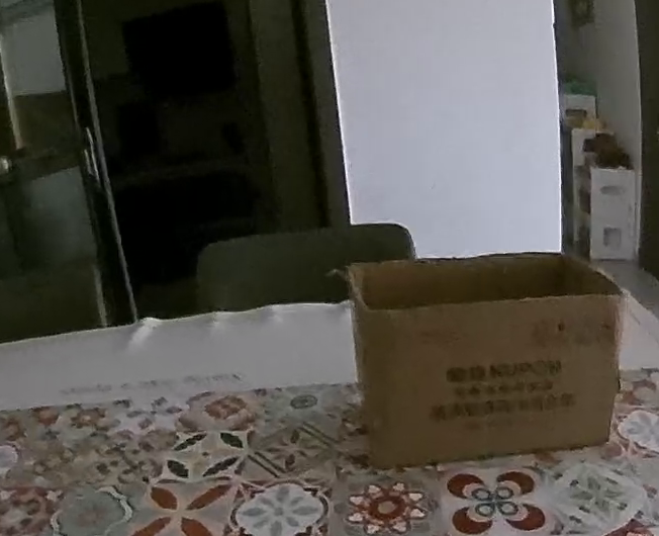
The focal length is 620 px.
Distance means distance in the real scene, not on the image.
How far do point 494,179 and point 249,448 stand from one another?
1268 millimetres

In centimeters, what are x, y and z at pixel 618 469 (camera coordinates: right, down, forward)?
(25.7, 16.4, 48.5)

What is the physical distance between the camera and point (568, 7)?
4.188 meters

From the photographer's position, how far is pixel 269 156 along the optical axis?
184.1 cm

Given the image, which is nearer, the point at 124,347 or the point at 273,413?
the point at 273,413

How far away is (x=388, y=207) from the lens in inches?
66.62

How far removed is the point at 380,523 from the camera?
453 millimetres

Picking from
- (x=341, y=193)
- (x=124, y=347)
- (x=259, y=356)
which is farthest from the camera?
(x=341, y=193)

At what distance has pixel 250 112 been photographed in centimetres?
183.8

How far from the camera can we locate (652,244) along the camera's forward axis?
337.2 cm

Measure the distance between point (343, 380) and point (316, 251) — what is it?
0.351m

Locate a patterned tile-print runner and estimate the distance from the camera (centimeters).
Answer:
[233,473], 54.5 centimeters

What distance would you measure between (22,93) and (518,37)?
1448mm

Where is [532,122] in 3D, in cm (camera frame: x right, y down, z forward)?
(53.6, -41.9, 161.0)

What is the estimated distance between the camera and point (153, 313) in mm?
1967

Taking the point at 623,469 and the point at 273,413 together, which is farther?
the point at 273,413

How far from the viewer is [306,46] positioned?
162.2 cm

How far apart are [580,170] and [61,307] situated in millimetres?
3503
